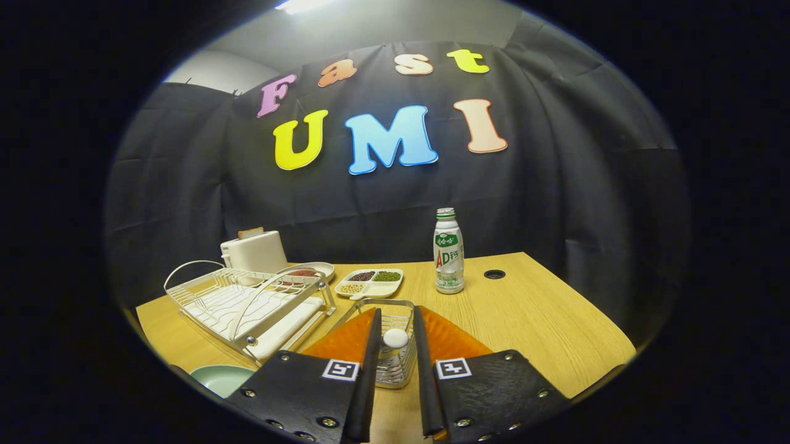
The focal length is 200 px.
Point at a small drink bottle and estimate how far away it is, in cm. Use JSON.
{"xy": [448, 251], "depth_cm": 37.9}
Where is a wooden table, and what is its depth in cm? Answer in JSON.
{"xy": [531, 320], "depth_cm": 23.9}
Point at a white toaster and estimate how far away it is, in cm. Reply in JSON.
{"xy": [254, 251], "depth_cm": 49.4}
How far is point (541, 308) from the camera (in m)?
0.263
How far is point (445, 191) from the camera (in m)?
0.702
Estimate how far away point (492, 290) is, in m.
0.382
